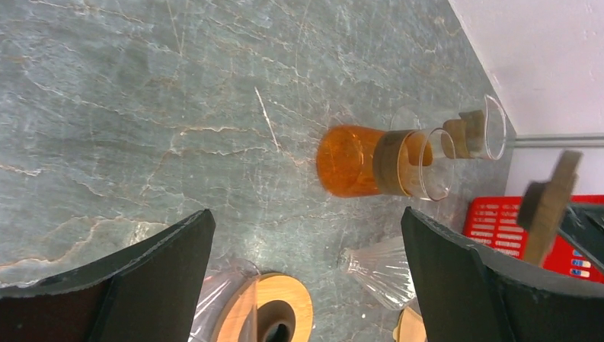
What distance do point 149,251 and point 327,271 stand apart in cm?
33.7

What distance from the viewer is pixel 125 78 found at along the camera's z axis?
9.88 inches

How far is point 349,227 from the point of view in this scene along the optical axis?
1.406ft

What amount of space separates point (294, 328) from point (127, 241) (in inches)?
7.76

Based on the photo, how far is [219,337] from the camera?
29.9 centimetres

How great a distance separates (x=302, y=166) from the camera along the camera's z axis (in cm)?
37.1

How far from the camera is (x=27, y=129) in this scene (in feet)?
0.707

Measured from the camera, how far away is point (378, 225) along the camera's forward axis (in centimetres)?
47.2

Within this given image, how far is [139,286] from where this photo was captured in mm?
84

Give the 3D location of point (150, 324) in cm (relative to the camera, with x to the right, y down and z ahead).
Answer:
(-4.1, 4.2, 9.0)

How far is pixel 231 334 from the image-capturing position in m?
0.305

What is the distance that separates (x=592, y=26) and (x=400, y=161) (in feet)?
1.687

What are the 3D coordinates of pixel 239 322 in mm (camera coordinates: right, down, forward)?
(-59, 143, 308)

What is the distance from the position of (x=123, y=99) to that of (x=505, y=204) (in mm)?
656

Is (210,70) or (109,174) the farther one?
(210,70)

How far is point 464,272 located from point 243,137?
0.853 ft

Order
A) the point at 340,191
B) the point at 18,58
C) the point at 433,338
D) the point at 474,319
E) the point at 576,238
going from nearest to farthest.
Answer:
the point at 474,319
the point at 433,338
the point at 18,58
the point at 576,238
the point at 340,191

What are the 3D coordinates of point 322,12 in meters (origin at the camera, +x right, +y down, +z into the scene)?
(0.024, -0.183, 0.380)

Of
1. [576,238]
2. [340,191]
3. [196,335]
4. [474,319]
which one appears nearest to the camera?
[474,319]

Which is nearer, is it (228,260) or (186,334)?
(186,334)

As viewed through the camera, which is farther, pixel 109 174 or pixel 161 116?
pixel 161 116

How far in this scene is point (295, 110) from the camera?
0.361 m

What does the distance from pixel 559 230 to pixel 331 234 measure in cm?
23.1
